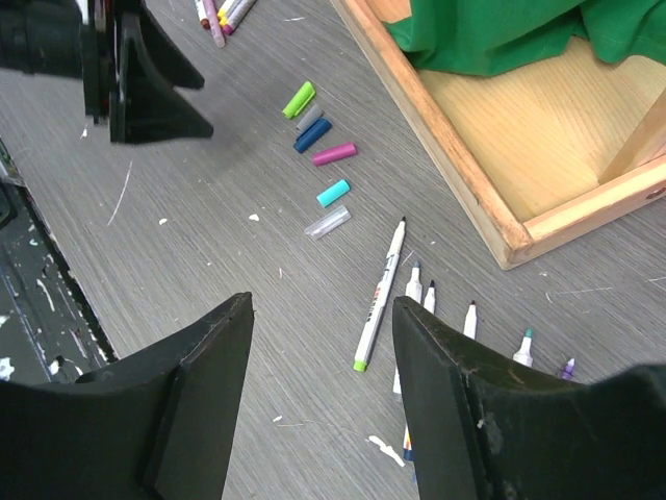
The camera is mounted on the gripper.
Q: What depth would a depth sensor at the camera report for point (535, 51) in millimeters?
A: 345 millimeters, roughly.
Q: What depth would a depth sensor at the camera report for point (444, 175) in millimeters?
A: 345 millimeters, roughly.
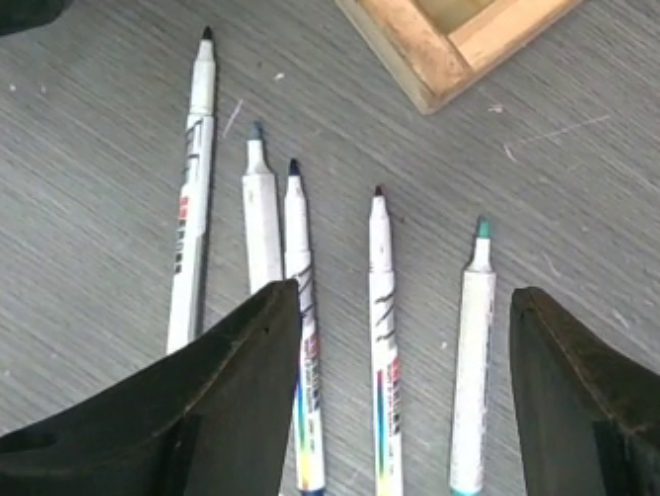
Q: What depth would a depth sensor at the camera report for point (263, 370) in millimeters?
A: 117 millimeters, roughly.
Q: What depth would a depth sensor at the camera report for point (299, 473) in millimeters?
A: 308 millimeters, roughly.
